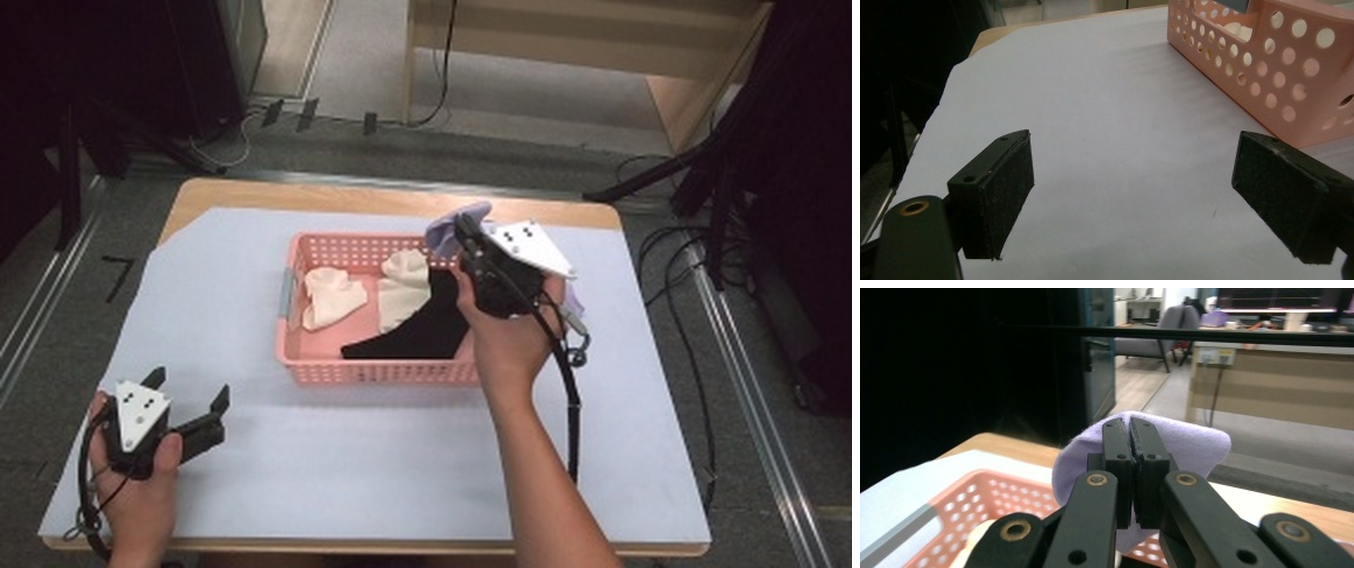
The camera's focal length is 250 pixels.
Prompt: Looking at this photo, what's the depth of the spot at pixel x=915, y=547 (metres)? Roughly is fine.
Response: 0.3

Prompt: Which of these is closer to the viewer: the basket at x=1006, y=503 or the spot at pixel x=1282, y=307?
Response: basket at x=1006, y=503

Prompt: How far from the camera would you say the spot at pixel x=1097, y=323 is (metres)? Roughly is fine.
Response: 1.5

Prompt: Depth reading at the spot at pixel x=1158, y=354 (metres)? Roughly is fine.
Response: 2.8

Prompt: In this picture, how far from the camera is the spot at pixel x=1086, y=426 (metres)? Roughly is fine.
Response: 1.6

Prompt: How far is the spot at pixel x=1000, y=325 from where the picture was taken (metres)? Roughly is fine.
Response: 1.3

